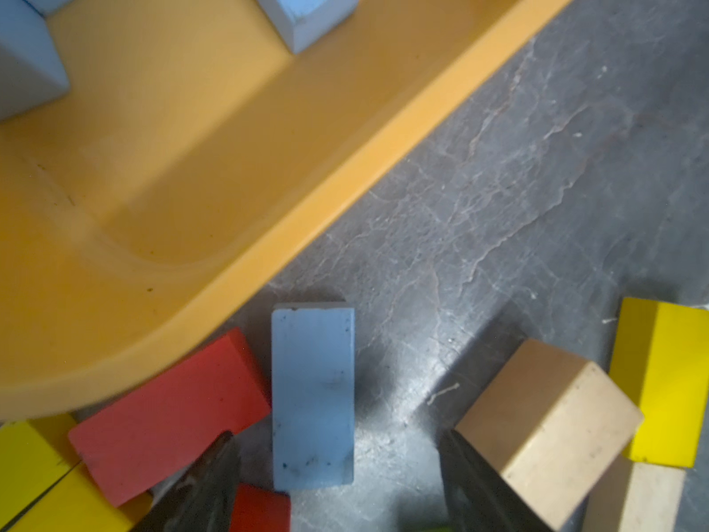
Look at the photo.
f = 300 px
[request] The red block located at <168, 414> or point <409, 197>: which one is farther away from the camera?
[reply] Point <409, 197>
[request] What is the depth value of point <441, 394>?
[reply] 12.5 cm
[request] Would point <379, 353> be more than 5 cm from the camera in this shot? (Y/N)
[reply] Y
